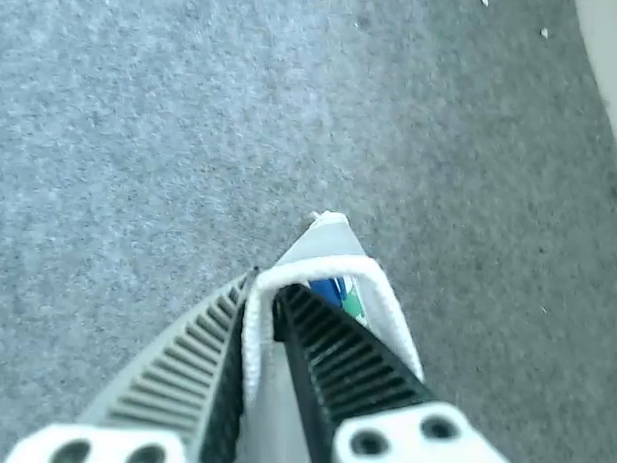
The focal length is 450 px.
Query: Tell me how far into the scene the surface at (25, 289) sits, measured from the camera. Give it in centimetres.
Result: 24.1 cm.
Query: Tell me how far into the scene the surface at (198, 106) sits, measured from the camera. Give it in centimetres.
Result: 28.1 cm.
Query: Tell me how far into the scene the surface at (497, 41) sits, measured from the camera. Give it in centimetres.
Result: 35.4 cm.
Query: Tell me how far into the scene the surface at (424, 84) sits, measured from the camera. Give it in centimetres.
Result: 32.9 cm.
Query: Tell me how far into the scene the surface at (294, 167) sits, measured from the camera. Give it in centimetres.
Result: 29.2 cm.
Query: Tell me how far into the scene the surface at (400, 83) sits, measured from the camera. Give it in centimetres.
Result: 32.4 cm.
